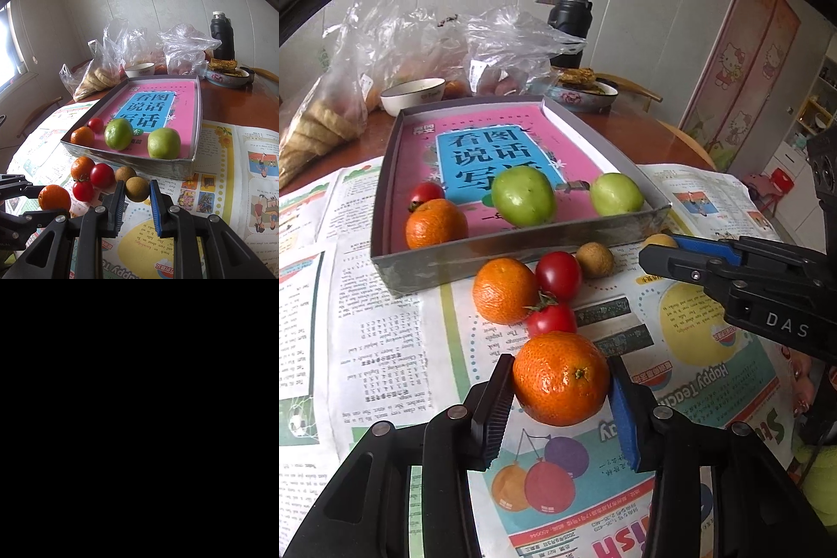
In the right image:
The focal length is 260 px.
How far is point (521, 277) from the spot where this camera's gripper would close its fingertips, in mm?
51

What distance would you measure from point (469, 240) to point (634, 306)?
0.395 feet

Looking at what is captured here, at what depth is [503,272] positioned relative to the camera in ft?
0.470

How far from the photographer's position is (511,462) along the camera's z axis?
4.38 inches

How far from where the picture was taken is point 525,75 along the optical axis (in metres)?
0.348

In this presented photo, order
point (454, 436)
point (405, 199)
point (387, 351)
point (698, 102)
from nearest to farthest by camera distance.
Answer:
point (454, 436) → point (387, 351) → point (405, 199) → point (698, 102)

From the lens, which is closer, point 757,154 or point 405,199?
point 405,199

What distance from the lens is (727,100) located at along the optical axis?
1.270 meters

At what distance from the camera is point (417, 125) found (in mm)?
296

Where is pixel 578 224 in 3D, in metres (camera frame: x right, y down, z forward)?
(0.013, -0.036, 0.168)

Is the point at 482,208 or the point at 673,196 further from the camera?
the point at 673,196

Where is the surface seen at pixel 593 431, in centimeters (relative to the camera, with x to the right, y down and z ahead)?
(2.0, 8.4, 12.8)

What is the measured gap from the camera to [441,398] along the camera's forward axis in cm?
12.5

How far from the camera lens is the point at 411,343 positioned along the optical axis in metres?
0.140

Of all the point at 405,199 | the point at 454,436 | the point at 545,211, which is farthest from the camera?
the point at 405,199

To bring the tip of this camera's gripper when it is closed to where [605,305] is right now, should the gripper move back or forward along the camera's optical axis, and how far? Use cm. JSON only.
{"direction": "forward", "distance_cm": 5.3}

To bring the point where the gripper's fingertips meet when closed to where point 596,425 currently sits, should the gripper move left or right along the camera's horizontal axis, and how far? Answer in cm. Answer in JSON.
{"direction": "right", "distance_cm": 1.9}

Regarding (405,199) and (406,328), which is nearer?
(406,328)

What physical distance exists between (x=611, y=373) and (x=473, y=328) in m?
0.091

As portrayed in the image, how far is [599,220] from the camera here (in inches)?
6.85

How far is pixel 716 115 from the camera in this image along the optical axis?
138.3 cm

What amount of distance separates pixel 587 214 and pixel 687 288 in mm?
106

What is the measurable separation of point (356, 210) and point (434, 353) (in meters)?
0.178

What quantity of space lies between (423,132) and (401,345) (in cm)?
29.3

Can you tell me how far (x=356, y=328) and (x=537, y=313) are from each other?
12.3 cm

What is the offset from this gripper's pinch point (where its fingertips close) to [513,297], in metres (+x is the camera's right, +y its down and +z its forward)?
(-0.026, -0.032, 0.011)

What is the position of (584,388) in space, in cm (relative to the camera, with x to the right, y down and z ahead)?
(0.9, 3.9, 8.9)
